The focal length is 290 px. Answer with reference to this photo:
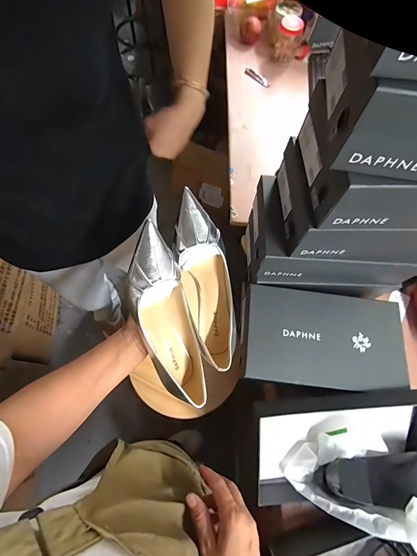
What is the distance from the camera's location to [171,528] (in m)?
0.342

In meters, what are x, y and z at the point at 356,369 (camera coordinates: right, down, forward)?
(0.268, 0.165, 0.536)

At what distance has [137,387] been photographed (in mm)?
674

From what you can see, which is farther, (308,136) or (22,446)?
(308,136)

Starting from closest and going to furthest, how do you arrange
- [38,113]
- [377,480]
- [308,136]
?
1. [38,113]
2. [308,136]
3. [377,480]

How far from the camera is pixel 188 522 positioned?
34.9 centimetres

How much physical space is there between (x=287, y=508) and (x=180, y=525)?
0.285m

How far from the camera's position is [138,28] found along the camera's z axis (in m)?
1.987

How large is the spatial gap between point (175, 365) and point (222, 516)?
0.183m

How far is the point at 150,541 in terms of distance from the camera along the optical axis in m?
0.248

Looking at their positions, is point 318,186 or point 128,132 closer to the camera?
point 318,186

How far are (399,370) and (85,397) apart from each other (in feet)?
1.742

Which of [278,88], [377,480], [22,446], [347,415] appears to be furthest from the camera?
[278,88]

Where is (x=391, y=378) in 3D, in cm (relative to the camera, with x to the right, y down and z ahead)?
(32.6, 17.9, 53.1)

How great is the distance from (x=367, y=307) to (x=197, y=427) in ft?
2.732

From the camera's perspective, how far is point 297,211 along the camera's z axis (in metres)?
0.470

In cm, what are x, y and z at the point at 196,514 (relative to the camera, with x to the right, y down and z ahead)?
(-1.4, 27.8, 34.6)

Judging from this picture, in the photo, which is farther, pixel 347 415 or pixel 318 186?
pixel 347 415

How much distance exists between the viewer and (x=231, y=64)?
3.151 ft

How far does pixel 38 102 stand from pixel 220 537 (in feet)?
1.820

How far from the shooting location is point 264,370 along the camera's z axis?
52.8 cm

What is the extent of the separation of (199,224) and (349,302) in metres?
0.371

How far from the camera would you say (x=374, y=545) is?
0.476m
